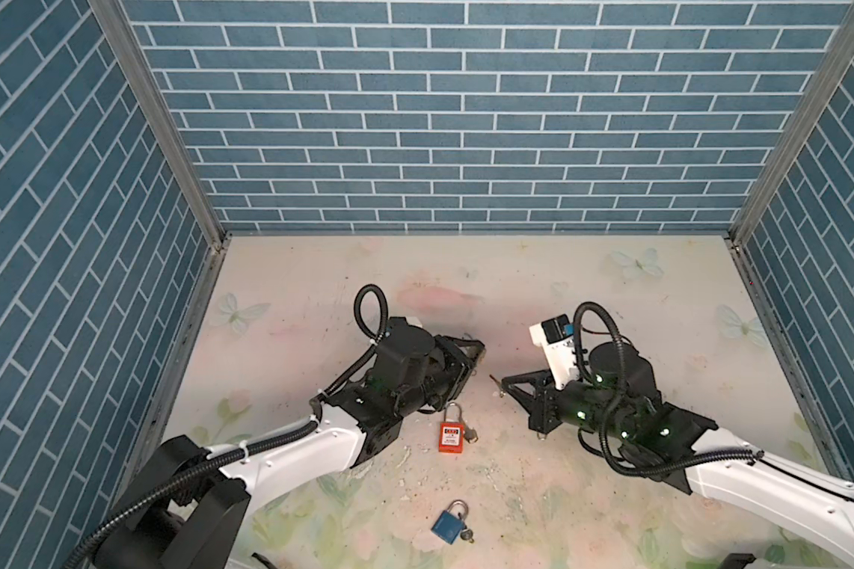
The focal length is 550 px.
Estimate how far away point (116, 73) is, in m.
0.93
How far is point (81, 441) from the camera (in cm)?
82.4
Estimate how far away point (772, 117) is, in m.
1.05
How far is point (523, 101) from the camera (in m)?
1.02
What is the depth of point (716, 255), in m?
1.22
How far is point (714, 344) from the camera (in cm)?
106.4
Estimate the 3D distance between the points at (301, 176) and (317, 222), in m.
0.14
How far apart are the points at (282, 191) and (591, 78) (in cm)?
67.1
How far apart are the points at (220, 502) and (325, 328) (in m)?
0.65
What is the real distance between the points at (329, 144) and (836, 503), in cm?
96.5
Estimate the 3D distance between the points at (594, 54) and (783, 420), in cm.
71.7
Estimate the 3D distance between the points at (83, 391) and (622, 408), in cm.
78.1
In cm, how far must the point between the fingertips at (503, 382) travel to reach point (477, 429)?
17.9
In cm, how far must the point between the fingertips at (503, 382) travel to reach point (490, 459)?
18.2
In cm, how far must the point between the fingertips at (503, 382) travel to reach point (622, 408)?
21.1
